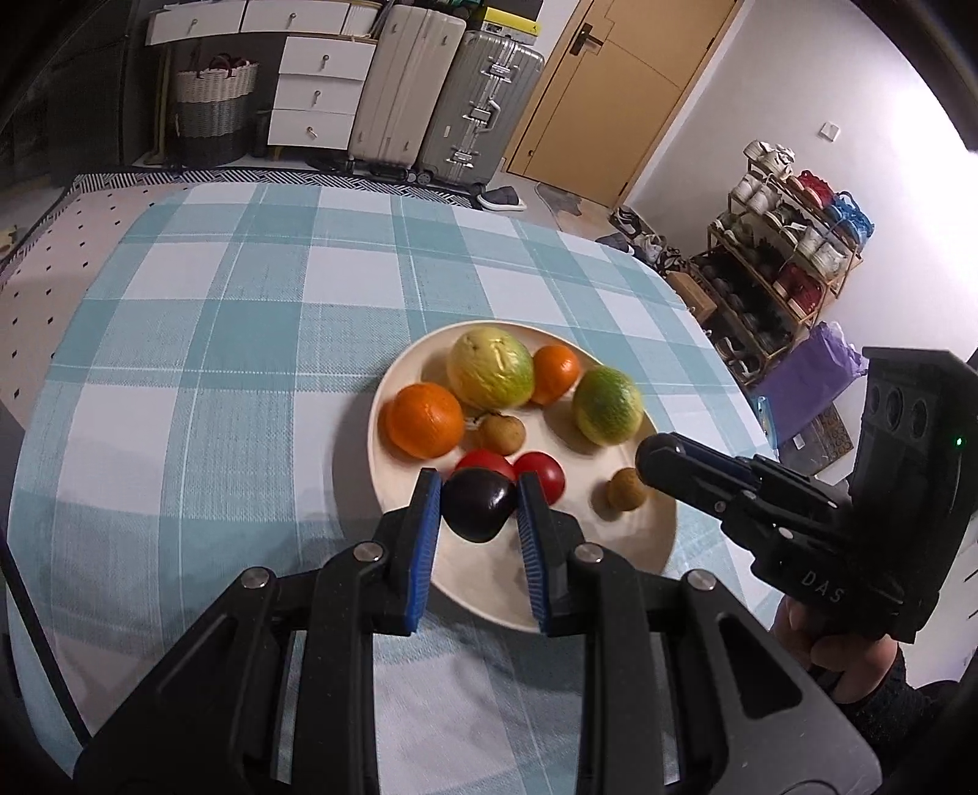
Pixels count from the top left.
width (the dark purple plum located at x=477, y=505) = 2.5 cm
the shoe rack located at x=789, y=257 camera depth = 132.1 cm
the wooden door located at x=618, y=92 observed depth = 180.2 cm
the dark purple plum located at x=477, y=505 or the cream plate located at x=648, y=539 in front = The dark purple plum
